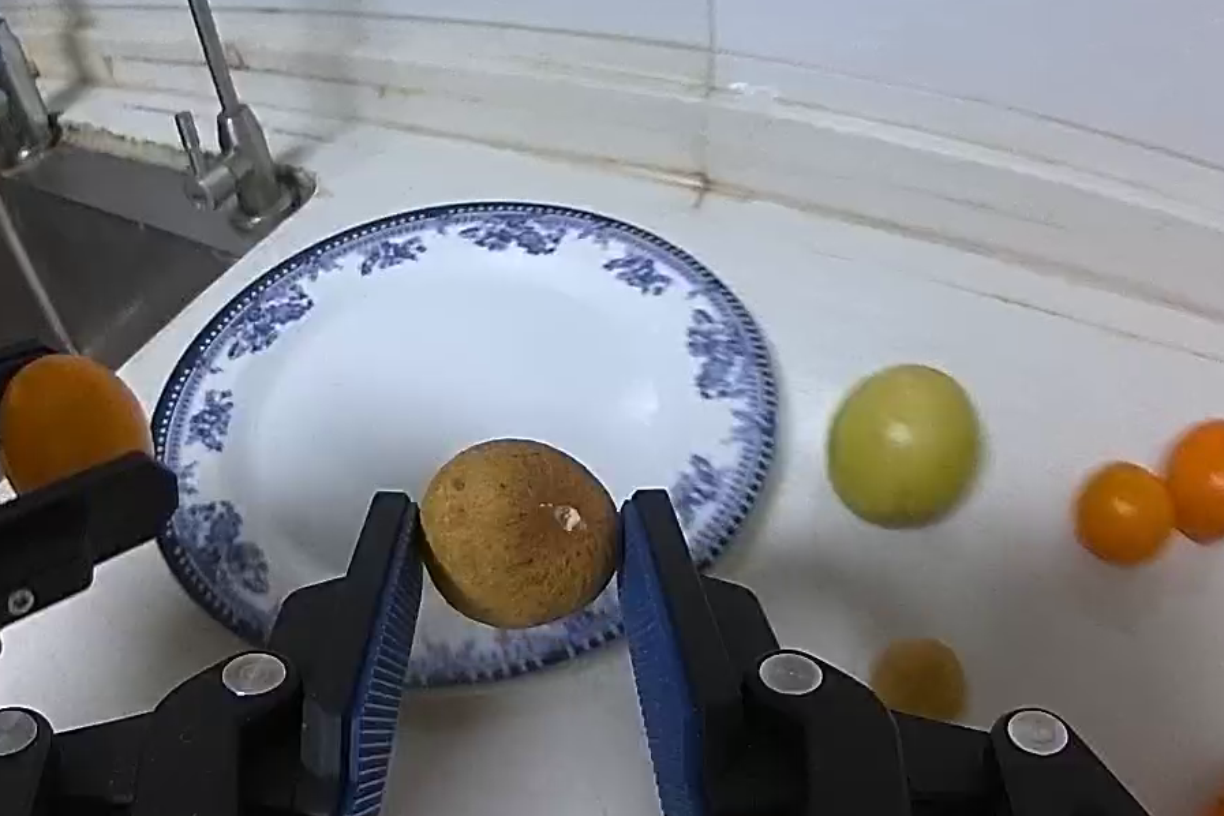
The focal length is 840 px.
Q: Quick one: is the brown fruit at 517,531 under 0.42 inches wide? Reply YES or NO.
A: NO.
Q: i need the depth for the worktop at 1119,306
A: 11.4 inches.
Q: Which has the lower depth value, the green fruit at 901,446 or the brown fruit at 517,531?
A: The brown fruit.
